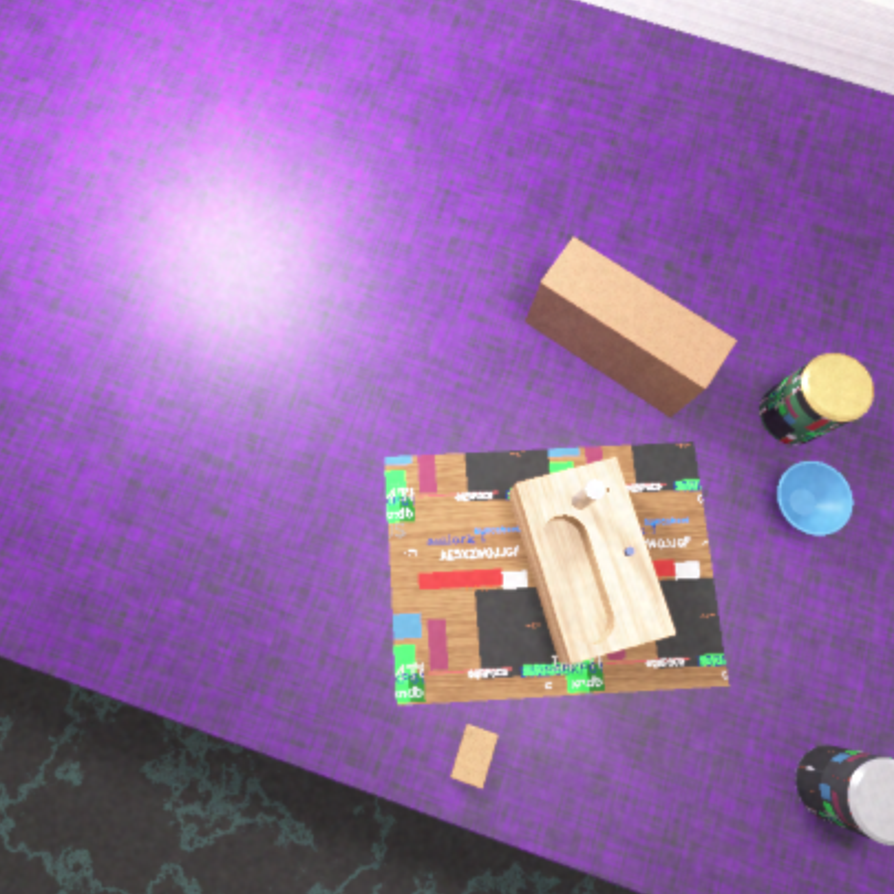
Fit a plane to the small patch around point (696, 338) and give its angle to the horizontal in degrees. approx. 0 degrees
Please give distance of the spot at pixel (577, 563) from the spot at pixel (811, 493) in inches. approx. 11 inches
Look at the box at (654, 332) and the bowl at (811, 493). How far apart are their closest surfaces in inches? approx. 5 inches
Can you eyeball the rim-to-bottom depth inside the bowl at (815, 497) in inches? approx. 1 inch
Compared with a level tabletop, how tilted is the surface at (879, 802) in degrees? approx. 0 degrees
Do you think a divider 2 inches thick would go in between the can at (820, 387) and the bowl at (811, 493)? no
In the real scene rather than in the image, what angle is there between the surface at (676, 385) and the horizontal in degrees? approx. 89 degrees
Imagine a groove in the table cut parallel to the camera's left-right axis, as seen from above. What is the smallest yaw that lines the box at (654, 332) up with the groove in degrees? approx. 35 degrees
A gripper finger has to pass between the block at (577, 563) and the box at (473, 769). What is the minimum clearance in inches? approx. 4 inches
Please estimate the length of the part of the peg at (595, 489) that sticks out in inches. approx. 3 inches
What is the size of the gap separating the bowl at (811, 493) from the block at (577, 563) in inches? approx. 6 inches
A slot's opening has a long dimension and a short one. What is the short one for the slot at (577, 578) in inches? approx. 2 inches
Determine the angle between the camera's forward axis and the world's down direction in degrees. approx. 14 degrees
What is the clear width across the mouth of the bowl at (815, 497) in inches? approx. 3 inches
